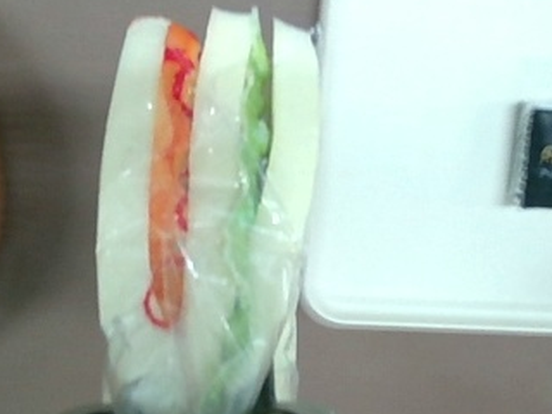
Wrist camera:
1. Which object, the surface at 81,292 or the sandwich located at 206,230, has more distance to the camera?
the surface at 81,292
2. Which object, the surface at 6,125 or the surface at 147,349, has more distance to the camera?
the surface at 6,125
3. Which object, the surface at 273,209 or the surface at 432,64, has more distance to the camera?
the surface at 432,64
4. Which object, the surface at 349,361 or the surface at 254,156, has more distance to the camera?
the surface at 349,361
